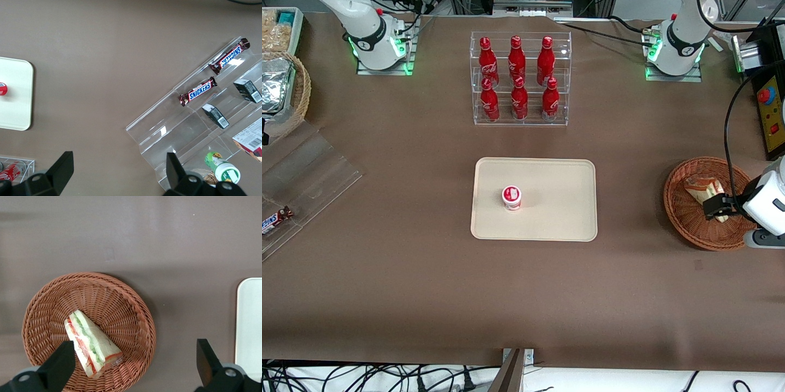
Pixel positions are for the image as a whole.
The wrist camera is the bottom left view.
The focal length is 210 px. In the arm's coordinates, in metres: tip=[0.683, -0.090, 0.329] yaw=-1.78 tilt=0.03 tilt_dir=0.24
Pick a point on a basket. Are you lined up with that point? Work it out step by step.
Basket: pixel (47, 306)
Spot straight below the gripper: (146, 269)
Offset right in the image ≈ -0.230 m
Offset up in the image ≈ -0.078 m
Image right, in the arm's axes = (cos(yaw), sin(yaw)) = (cos(-1.78), sin(-1.78)) = (-0.208, -0.978)
Image up, in the arm's axes = (-sin(yaw), cos(yaw)) = (0.978, -0.208)
Move = offset right × image right + offset up × image up = -0.230 × (-0.208, -0.978) + (-0.078) × (0.978, -0.208) = (-0.028, 0.241) m
Goal = tip + move = (0.683, -0.090) + (-0.028, 0.241) = (0.655, 0.151) m
Distance to move = √((-0.028)² + 0.241²) = 0.243 m
Lined up (within 0.02 m)? 0.243 ≥ 0.02, so no
